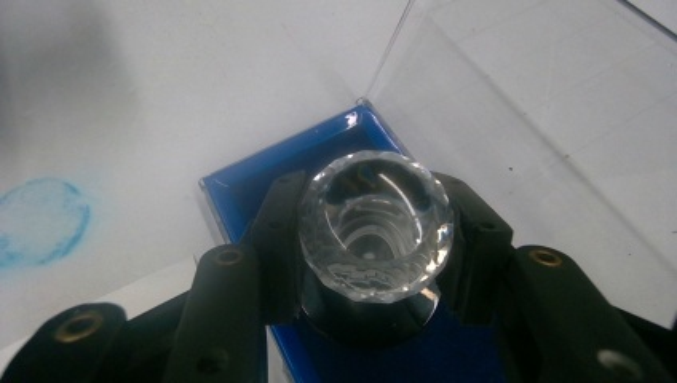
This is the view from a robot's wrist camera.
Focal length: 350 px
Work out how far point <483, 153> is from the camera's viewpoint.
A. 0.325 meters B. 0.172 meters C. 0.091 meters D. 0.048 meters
B
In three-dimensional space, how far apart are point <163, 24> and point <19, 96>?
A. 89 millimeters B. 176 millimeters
A
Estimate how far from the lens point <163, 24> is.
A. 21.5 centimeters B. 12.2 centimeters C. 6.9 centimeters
A
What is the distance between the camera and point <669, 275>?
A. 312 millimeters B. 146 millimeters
B
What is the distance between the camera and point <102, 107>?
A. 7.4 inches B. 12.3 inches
A
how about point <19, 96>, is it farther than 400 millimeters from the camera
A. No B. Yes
A
